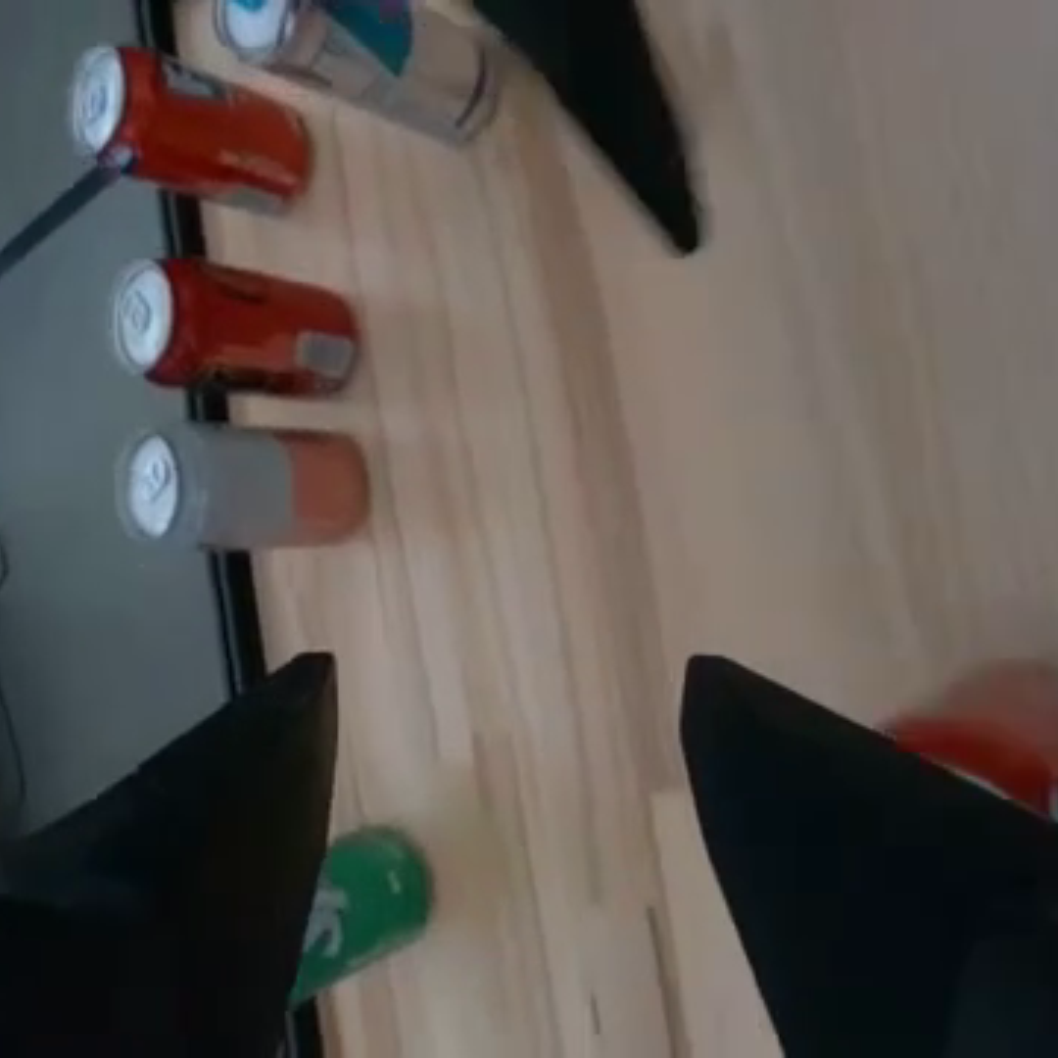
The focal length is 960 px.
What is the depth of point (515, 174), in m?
0.459
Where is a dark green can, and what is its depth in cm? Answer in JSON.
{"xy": [371, 912], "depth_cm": 46.7}
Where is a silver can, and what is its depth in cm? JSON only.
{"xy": [383, 54], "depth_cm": 40.6}
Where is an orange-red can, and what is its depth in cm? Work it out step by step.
Pixel: (221, 324)
Opposite edges: (109, 316), (361, 337)
Size in the image = √((361 − 109)² + (337 − 316)²) = 253 px
True size ≈ 13.2 cm
Depth = focal length × true size ÷ size in the image = 960 × 13.2 ÷ 253 = 50.1 cm
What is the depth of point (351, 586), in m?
0.540
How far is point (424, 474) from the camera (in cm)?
50.3
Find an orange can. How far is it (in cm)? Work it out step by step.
Pixel: (174, 127)
Opposite edges: (76, 87), (311, 179)
Size in the image = √((311 − 76)² + (179 − 87)²) = 252 px
True size ≈ 13.2 cm
Depth = focal length × true size ÷ size in the image = 960 × 13.2 ÷ 252 = 50.3 cm
